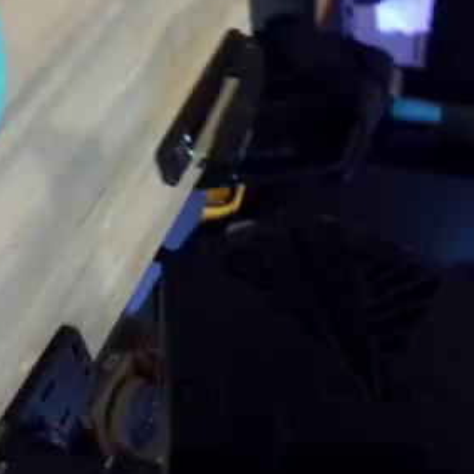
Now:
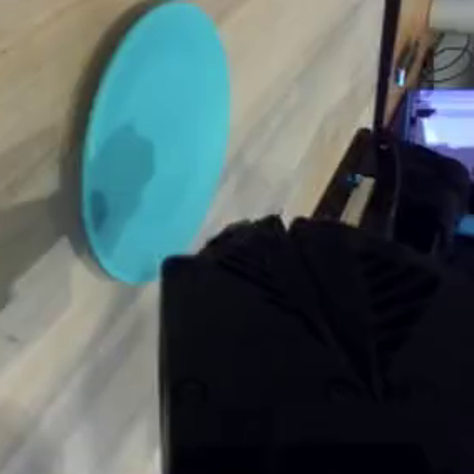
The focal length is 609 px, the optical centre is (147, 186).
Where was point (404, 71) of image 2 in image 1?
out of view
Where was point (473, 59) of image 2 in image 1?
out of view
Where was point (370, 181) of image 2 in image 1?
[241, 81]
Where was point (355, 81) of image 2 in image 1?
out of view
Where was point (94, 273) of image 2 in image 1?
out of view
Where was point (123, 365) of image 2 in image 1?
out of view
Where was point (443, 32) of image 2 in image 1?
out of view
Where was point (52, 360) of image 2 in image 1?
out of view
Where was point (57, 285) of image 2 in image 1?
out of view
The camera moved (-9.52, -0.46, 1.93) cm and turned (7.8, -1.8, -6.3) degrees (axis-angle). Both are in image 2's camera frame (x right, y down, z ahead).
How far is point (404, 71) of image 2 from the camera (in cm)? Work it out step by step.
Same point in image 1: out of view, so can't triangulate
Depth ≈ 165.7 cm
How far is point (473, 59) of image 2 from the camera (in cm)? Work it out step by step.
Same point in image 1: out of view, so can't triangulate
Depth ≈ 188.5 cm
